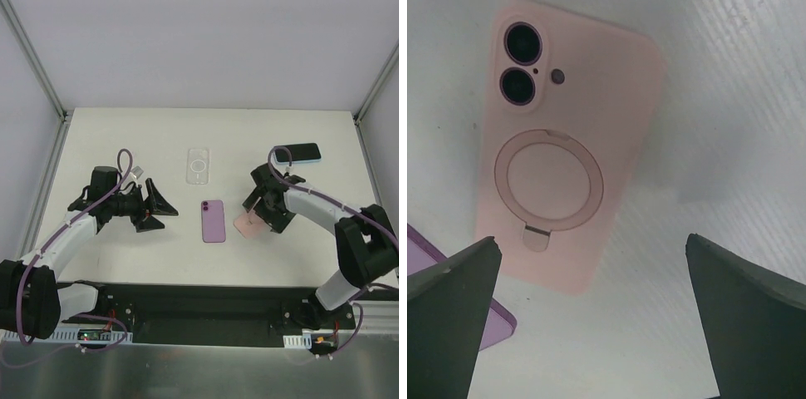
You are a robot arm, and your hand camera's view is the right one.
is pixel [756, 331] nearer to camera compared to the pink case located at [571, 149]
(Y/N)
Y
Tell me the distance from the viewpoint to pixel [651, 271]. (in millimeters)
197 millimeters
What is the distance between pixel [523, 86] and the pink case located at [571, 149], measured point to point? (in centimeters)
3.5 centimeters
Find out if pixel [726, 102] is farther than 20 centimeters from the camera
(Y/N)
N
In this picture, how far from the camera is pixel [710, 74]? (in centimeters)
13.9 centimeters
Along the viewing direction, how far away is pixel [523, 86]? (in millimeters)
141 millimeters
